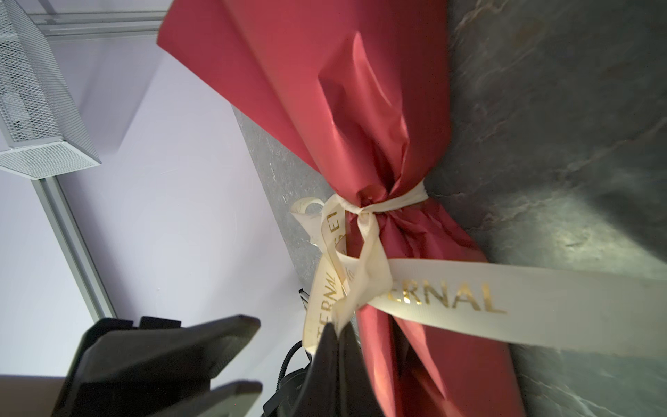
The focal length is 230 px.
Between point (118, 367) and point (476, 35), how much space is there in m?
0.214

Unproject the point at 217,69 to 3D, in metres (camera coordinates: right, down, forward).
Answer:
(-0.055, -0.056, 0.106)

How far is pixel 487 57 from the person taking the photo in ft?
0.315

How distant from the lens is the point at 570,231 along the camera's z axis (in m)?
0.093

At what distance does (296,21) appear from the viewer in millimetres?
76

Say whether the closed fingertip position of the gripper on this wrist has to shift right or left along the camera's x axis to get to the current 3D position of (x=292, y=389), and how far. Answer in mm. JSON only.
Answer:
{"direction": "left", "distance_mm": 61}

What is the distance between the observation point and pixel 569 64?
0.254 feet

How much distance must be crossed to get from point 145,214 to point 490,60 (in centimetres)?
68.9

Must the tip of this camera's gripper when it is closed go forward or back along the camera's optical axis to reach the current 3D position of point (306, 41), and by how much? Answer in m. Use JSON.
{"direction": "back", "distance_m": 0.017}

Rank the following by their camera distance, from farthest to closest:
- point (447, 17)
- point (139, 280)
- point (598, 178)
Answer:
point (139, 280), point (447, 17), point (598, 178)

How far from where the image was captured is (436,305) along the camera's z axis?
85mm

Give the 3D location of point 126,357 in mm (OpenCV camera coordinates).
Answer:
(-102, 71, 114)

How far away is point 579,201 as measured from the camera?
0.087m

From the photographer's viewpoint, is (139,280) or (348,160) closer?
(348,160)

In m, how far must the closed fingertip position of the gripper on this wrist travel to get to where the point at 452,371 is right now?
0.055

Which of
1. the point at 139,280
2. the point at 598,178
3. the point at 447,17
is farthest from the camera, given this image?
the point at 139,280

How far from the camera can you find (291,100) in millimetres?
93

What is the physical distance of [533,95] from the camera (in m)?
0.088

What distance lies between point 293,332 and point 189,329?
2.040ft

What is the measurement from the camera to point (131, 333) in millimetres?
120

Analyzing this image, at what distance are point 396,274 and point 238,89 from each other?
4.16 inches

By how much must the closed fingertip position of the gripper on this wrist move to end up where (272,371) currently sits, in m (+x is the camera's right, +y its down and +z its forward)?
(-0.174, 0.385, 0.543)

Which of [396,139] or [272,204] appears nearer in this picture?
[396,139]

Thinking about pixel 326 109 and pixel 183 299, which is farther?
pixel 183 299

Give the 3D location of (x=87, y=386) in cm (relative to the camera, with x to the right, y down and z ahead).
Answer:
(-11.9, 8.3, 11.1)

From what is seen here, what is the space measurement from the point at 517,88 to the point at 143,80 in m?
0.749

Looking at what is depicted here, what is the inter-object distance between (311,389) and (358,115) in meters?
0.082
